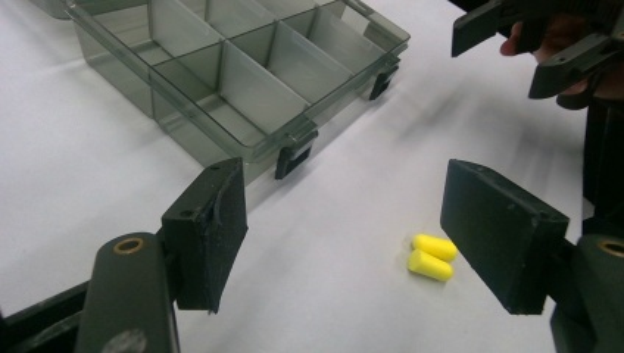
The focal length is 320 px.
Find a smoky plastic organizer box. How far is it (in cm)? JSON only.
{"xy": [242, 69], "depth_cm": 18.3}
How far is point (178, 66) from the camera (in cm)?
16.4
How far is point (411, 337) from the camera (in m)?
0.160
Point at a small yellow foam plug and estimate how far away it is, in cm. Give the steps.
Position in the image: (439, 246)
Edge pixels: (415, 237), (454, 254)
Span in pixels = √((454 - 415)² + (254 - 237)²) = 43 px
Actual span ≈ 2.4 cm
Depth = focal length · actual span / span in pixels = 320 · 2.4 / 43 = 17.9 cm
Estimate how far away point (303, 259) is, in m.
0.165
